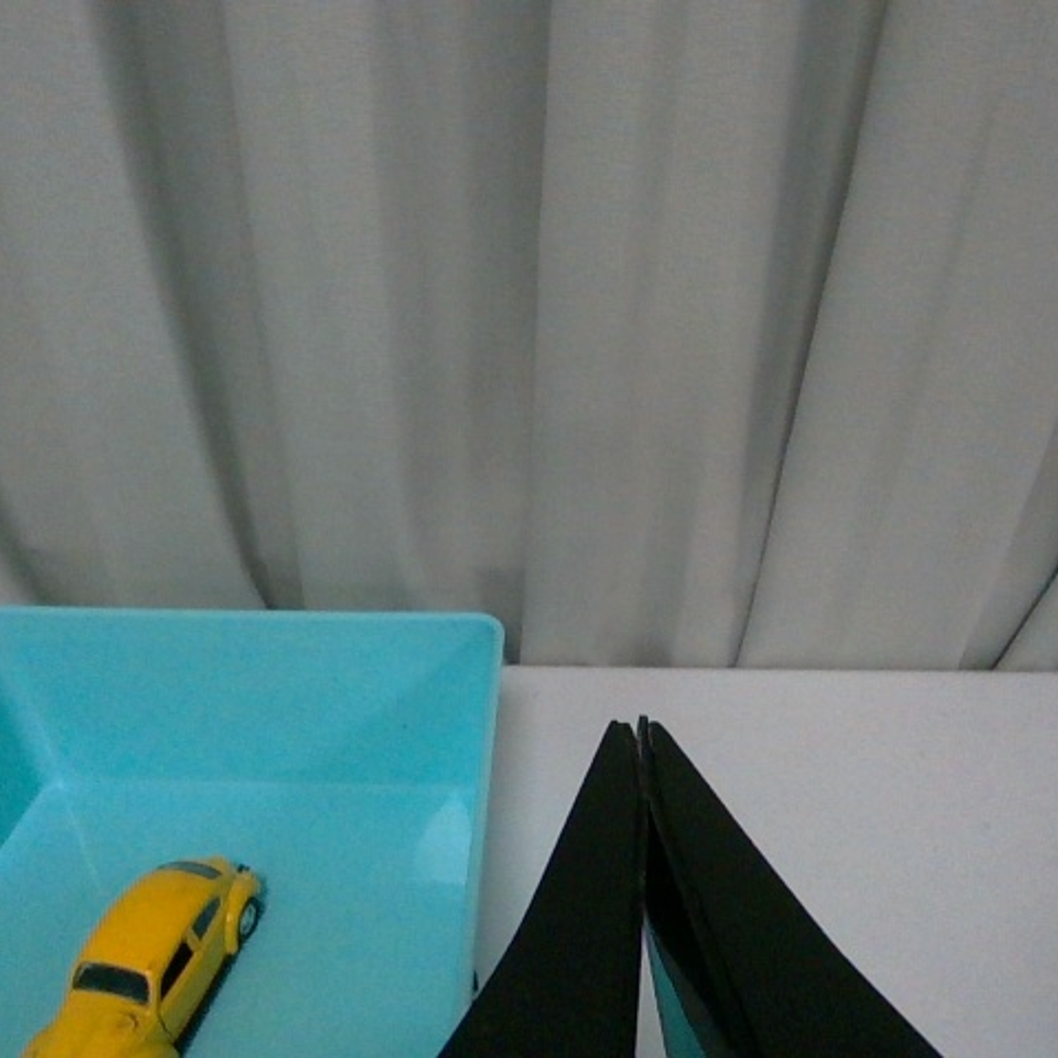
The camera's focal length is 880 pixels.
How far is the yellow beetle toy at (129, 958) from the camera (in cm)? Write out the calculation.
Actual size ≈ 4.9 cm
Edge pixels: (89, 935), (203, 1002)
Size in pixels = √((203 - 89)² + (1002 - 935)²) = 132 px
Distance = focal length × actual size / size in pixels = 880 × 4.9 / 132 = 32.7 cm
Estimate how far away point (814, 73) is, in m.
0.353
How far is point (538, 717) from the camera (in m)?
0.485
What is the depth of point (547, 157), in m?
0.347
